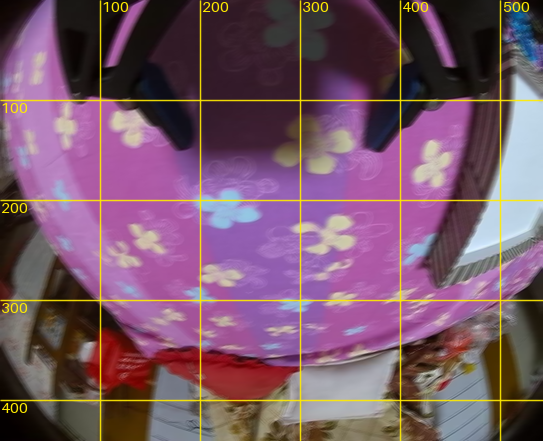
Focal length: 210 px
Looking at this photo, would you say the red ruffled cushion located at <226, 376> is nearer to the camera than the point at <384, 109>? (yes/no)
No
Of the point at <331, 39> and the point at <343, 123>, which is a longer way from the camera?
The point at <343, 123>
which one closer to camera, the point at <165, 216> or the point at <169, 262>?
The point at <165, 216>
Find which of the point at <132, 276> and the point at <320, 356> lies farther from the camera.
The point at <320, 356>
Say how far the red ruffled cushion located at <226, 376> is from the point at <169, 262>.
About 409 mm
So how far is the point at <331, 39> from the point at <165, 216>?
About 166 mm
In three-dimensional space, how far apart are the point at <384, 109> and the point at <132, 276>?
About 302 mm
